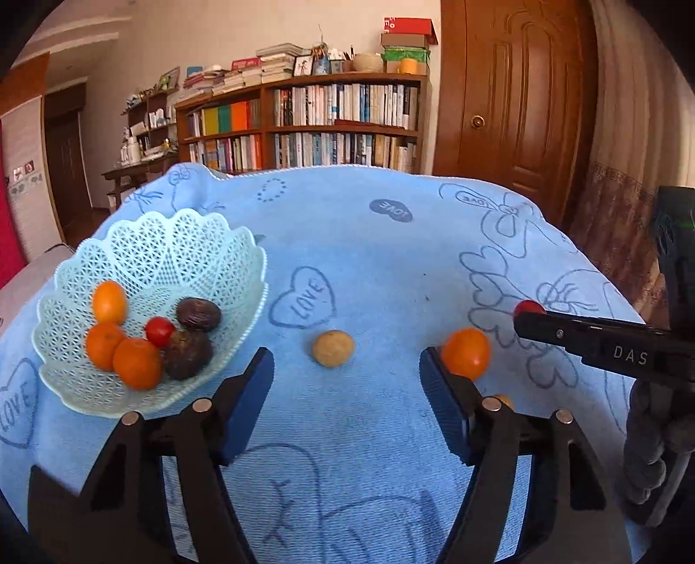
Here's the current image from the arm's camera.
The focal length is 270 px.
estimated depth of the pale green lattice basket near (x=143, y=256)	22.2 centimetres
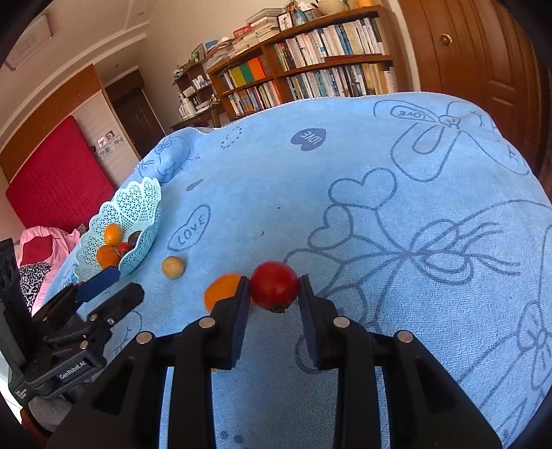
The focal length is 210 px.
estimated depth of the small tan fruit near (x=173, y=267)	21.0 centimetres
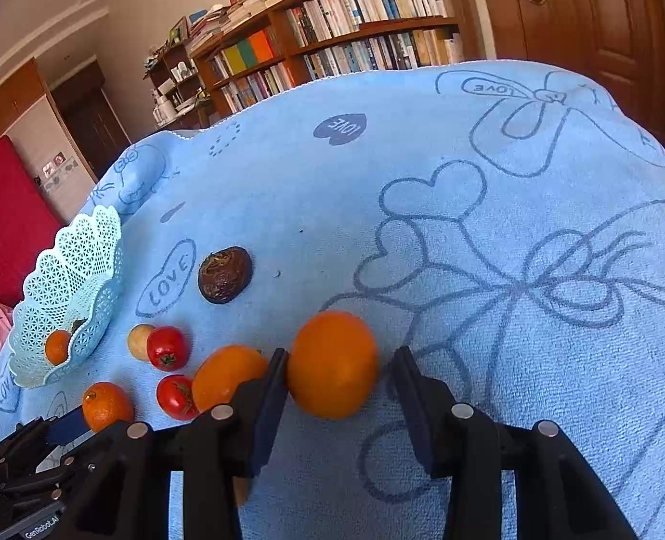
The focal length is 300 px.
estimated depth of the larger orange near (x=333, y=364)	10.0 centimetres
